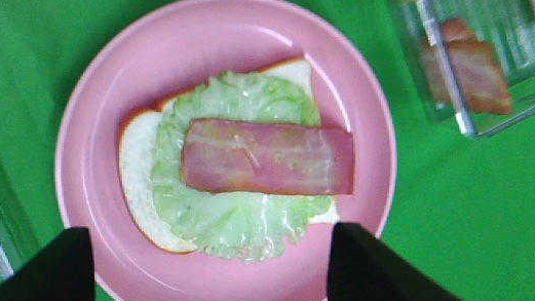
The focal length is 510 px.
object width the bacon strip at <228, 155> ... 0.043 m
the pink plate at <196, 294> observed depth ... 0.336 m
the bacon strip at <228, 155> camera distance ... 0.309 m
